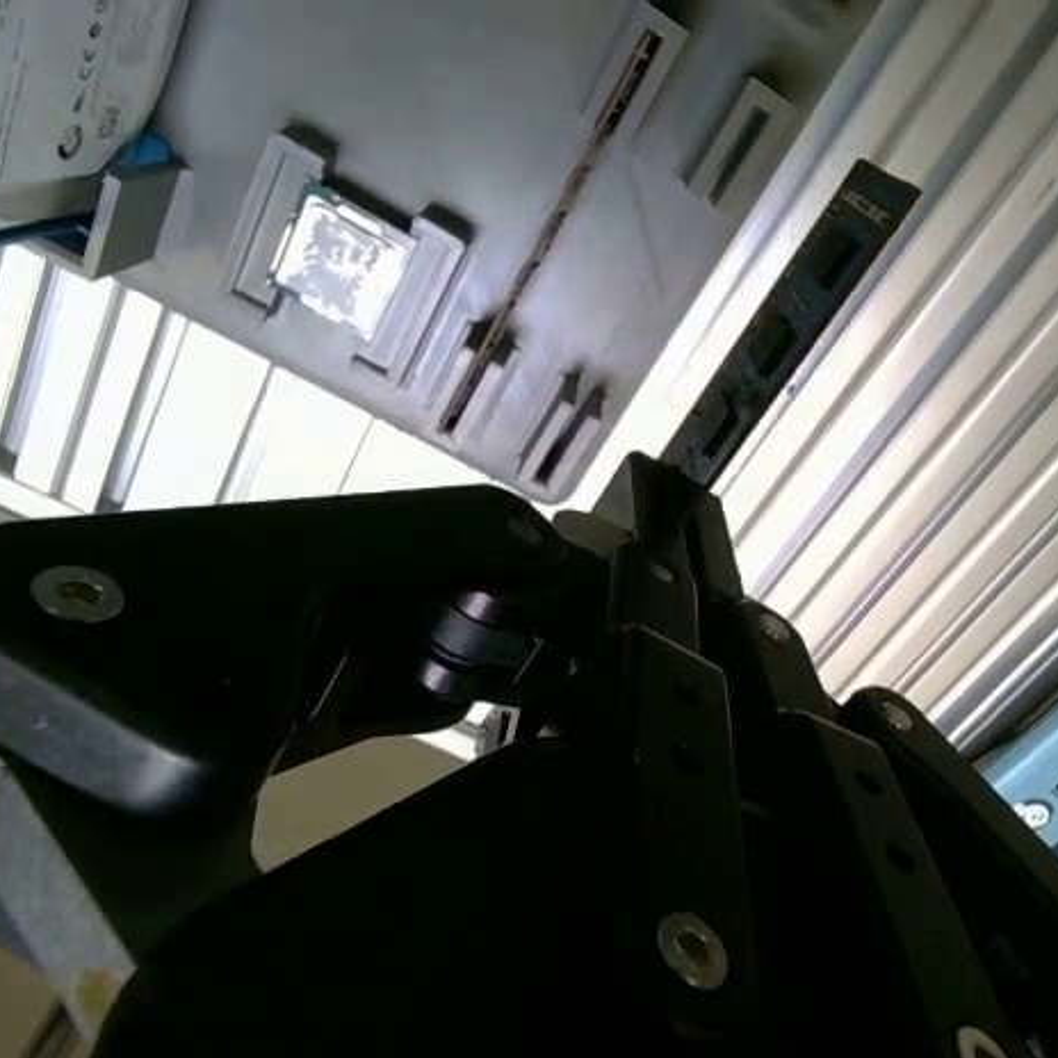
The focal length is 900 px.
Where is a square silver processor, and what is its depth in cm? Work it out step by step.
Pixel: (340, 261)
Endpoints: (287, 232), (392, 291)
Size in the image = √((392 − 287)² + (291 − 232)²) = 120 px
True size ≈ 3.6 cm
Distance from the camera = focal length × true size ÷ size in the image = 900 × 3.6 ÷ 120 = 27.0 cm
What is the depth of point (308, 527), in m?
0.09
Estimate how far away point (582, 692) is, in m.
0.10
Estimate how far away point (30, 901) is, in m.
0.07
